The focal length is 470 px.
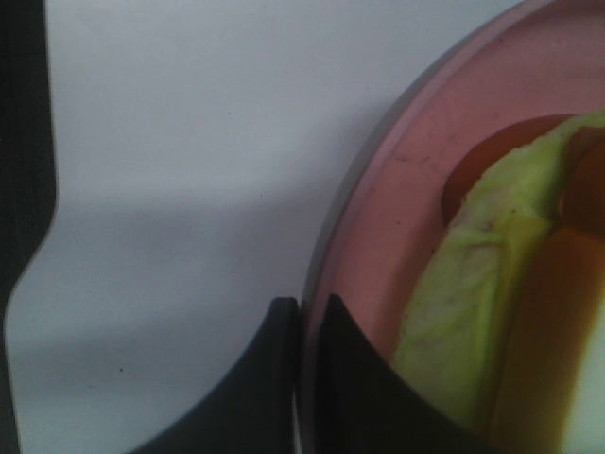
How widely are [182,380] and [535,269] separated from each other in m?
0.180

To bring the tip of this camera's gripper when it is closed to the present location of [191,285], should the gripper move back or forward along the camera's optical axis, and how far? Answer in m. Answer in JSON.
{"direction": "forward", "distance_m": 0.108}

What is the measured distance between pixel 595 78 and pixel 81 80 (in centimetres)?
18.5

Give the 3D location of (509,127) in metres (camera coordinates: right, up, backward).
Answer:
(0.057, 0.023, -0.132)

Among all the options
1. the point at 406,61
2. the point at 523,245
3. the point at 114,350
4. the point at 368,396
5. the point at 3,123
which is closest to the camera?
the point at 368,396

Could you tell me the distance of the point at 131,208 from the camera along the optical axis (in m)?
0.212

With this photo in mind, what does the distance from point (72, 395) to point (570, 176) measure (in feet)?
0.717

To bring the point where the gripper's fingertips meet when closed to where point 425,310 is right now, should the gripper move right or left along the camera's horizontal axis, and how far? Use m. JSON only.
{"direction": "right", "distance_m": 0.032}

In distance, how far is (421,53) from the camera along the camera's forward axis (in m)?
0.248

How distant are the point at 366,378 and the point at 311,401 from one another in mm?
28

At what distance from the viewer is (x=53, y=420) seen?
0.709 feet

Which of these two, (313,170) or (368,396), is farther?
(313,170)

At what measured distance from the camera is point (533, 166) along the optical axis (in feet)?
0.392

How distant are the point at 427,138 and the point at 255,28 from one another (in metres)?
0.123

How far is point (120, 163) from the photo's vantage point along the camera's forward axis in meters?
0.207

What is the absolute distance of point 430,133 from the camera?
0.125 metres

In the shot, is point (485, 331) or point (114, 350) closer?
point (485, 331)

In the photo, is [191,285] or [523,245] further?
[191,285]

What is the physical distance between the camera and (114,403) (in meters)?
0.225

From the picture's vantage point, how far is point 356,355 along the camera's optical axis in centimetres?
8.8

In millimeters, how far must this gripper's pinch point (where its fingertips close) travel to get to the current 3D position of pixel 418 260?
38

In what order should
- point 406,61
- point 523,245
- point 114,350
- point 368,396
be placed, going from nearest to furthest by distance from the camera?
point 368,396
point 523,245
point 114,350
point 406,61

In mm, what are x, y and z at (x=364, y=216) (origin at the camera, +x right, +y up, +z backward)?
(16, -2, -123)

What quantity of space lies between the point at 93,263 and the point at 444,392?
15.8 centimetres

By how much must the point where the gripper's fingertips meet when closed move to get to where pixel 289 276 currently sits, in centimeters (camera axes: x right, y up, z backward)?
(-0.7, -0.4, -12.5)

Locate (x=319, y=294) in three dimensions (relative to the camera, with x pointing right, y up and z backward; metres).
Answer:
(0.004, -0.020, -0.109)

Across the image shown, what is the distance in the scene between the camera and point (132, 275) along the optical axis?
0.217 m
